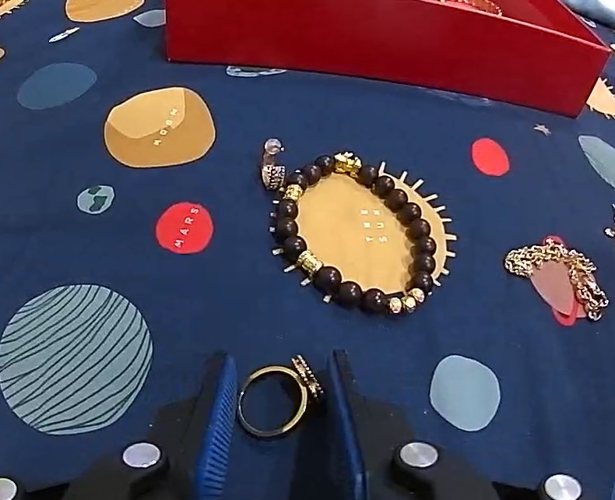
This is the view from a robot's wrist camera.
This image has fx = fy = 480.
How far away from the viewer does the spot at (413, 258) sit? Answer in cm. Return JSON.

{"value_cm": 16.7}

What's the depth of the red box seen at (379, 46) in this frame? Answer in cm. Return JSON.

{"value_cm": 22.0}

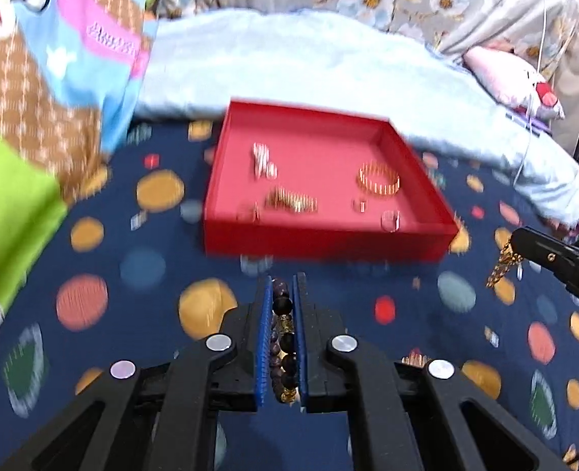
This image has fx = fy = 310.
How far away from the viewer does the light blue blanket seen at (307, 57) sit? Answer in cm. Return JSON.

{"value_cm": 66.3}

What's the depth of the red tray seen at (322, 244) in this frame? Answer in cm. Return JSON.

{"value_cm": 27.1}

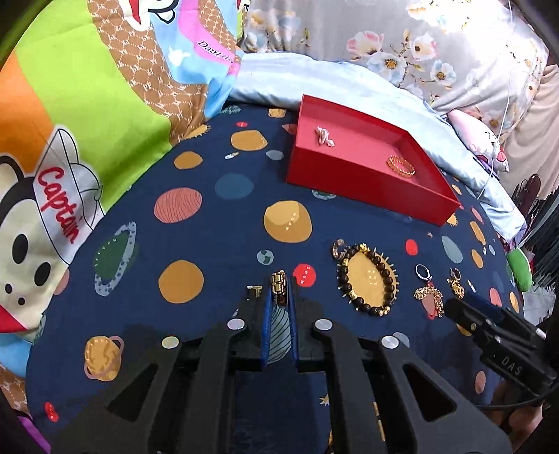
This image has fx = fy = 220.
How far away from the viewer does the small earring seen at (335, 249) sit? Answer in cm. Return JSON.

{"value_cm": 19.2}

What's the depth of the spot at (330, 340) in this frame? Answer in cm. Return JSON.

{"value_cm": 6.5}

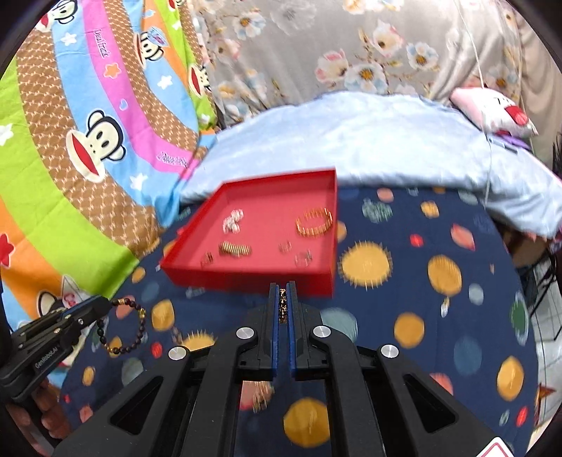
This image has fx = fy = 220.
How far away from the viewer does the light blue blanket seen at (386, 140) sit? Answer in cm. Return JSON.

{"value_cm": 49.6}

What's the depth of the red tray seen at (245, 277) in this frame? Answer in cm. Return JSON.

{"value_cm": 24.3}

